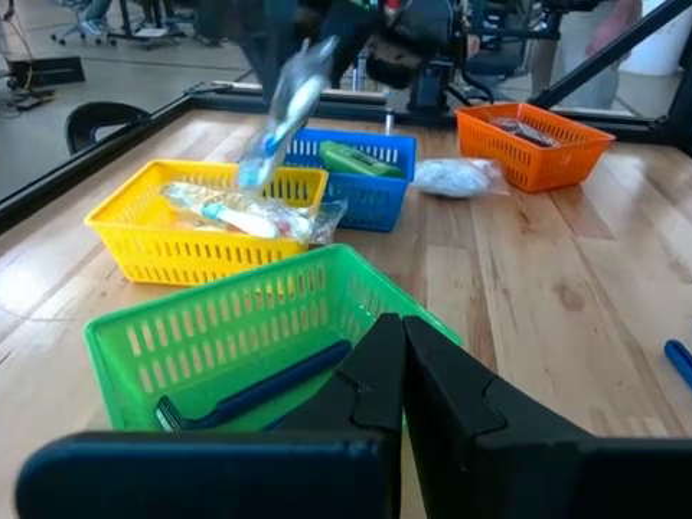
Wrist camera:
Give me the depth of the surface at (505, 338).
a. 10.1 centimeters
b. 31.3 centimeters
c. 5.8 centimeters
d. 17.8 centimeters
b
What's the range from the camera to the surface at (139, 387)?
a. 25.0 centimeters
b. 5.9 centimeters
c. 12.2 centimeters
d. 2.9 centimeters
a
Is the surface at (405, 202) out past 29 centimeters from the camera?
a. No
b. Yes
b
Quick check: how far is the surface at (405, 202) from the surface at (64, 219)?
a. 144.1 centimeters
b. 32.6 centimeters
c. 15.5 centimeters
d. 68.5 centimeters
b
